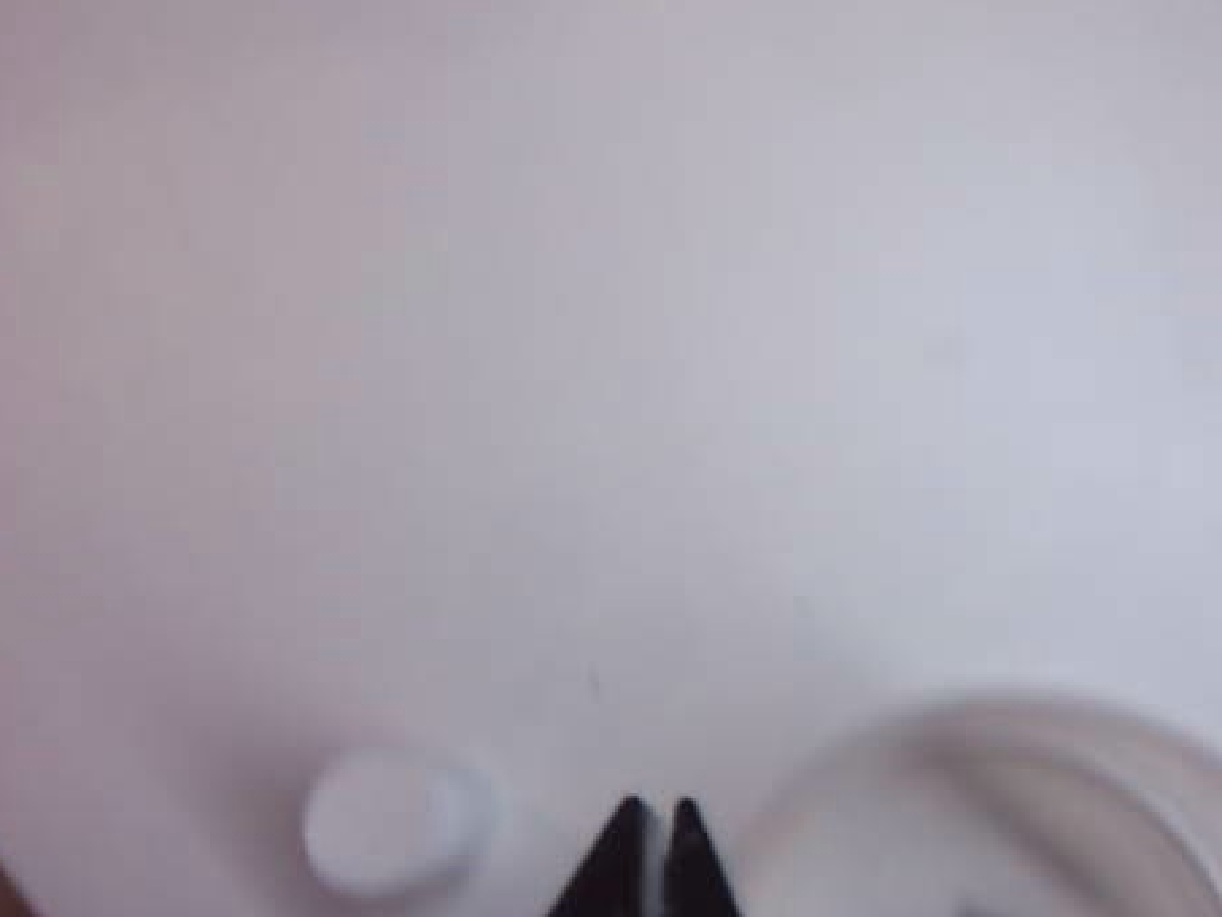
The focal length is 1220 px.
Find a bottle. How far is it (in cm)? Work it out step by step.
Position in the image: (392, 823)
Edges: (300, 826), (495, 826)
Span in pixels = 495 - 300 = 195 px
True span ≈ 5.4 cm
Depth = focal length × true span / span in pixels = 1220 × 5.4 / 195 = 33.8 cm
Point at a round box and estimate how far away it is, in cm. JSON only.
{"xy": [1074, 850], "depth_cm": 33.7}
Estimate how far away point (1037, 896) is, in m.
0.33
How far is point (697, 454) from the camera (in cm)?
38.8
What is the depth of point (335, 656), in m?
0.37
